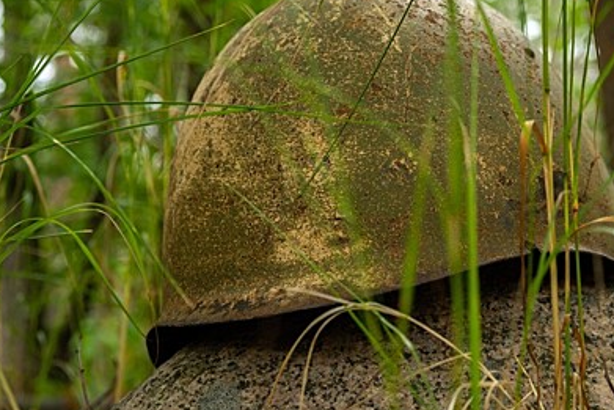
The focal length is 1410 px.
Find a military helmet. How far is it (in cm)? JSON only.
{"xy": [365, 156], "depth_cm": 77.4}
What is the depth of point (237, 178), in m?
0.80
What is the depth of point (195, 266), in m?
0.81
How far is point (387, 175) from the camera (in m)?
0.77
